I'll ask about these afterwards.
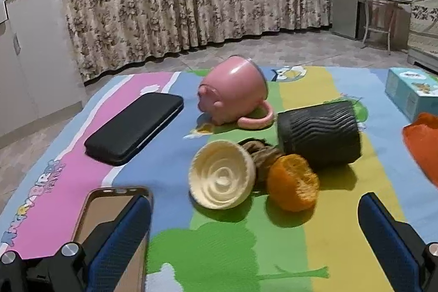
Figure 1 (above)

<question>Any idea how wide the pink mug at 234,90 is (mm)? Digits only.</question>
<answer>92</answer>
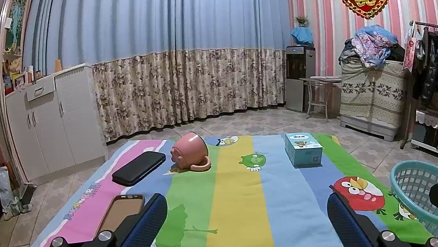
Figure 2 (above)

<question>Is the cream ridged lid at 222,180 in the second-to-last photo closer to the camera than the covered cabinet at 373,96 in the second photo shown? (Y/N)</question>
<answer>Y</answer>
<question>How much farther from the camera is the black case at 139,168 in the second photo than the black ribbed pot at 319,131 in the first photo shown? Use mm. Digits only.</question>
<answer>209</answer>
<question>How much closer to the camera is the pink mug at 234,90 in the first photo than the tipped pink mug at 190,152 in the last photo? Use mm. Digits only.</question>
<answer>142</answer>
